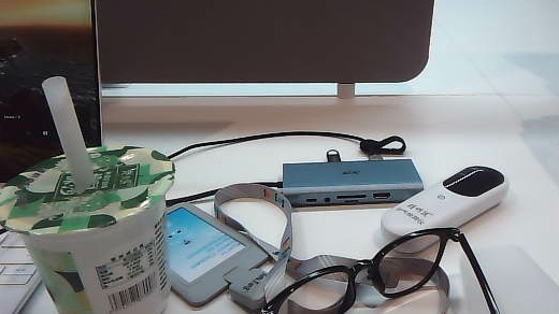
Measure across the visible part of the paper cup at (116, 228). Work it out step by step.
True size: about 7.7 cm
Edges: (42, 277), (164, 197)
Apparent size = sqrt((164 - 42)^2 + (277 - 197)^2) = 146 px
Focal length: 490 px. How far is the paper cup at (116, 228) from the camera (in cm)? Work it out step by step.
Depth = focal length * true size / apparent size = 490 * 7.7 / 146 = 25.8 cm
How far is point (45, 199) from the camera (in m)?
0.26
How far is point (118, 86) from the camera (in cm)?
67.1
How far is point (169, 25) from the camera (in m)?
0.58
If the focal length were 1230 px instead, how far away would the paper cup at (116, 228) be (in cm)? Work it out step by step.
Depth = focal length * true size / apparent size = 1230 * 7.7 / 146 = 64.9 cm
